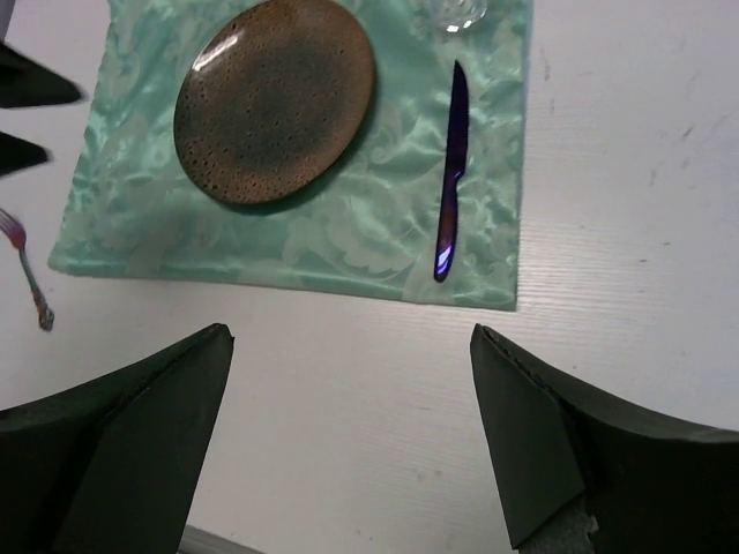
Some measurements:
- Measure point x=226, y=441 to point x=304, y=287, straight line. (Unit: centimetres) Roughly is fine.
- About 17 cm.
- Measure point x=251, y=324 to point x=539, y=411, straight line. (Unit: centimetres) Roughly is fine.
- About 40 cm.
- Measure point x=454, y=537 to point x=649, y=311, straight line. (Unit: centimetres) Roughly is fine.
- About 23 cm.
